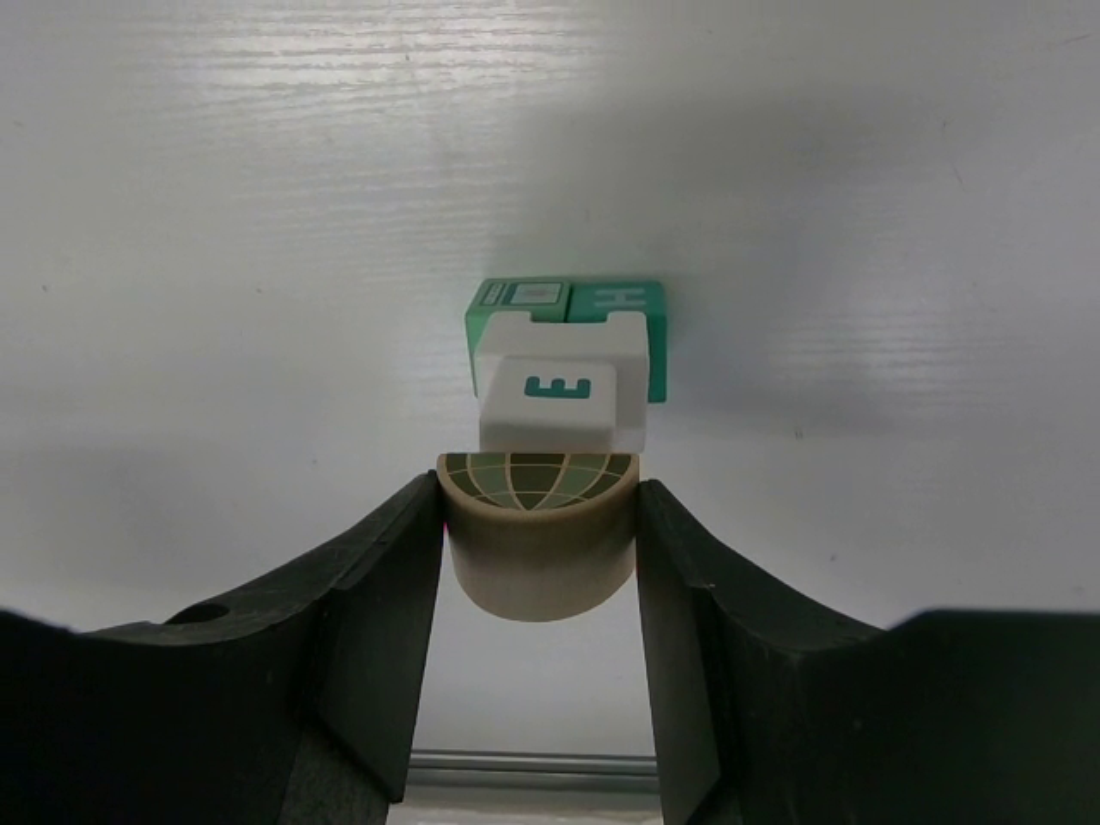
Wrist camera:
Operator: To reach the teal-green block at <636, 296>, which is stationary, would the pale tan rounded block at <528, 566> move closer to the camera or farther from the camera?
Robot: Farther.
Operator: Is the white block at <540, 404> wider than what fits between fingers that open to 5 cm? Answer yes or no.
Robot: No.
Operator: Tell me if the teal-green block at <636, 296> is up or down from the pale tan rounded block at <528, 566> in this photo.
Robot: Up.
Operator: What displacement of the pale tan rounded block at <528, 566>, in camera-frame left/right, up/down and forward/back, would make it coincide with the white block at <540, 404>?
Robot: Right 0.2 cm, up 3.2 cm, forward 2.0 cm.
